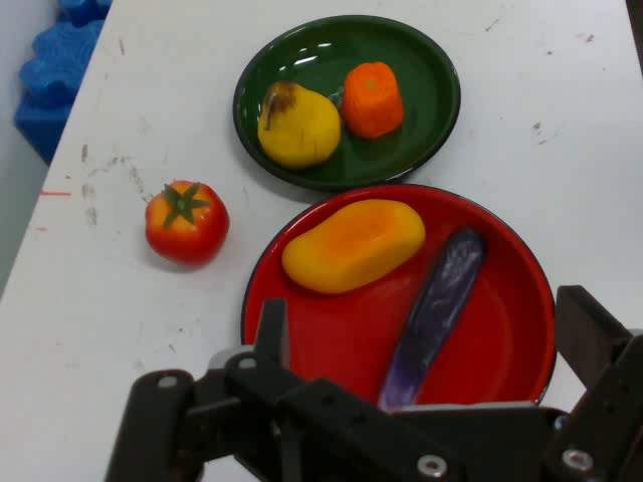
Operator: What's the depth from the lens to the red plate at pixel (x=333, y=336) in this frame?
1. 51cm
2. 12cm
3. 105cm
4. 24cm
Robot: 1
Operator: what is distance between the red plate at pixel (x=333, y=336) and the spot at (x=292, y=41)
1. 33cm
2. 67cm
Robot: 1
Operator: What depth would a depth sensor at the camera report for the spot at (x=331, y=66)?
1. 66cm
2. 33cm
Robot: 1
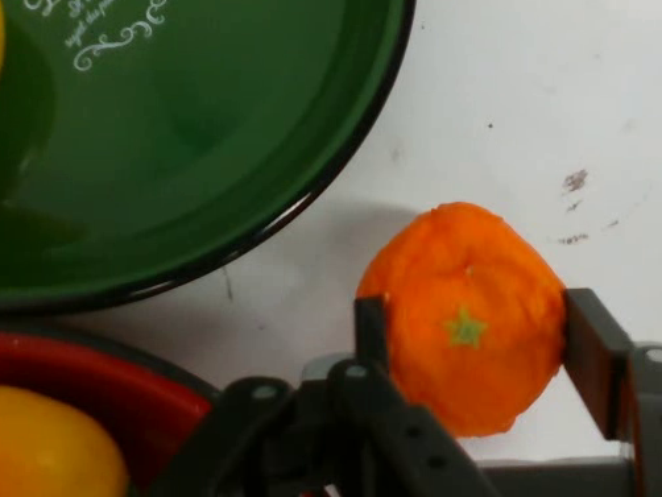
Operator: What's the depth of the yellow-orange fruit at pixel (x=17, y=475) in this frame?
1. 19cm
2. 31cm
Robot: 1
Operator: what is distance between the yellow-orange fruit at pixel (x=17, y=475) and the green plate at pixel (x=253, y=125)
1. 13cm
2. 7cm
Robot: 1
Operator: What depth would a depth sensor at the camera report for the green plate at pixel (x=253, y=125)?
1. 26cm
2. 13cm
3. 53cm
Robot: 1
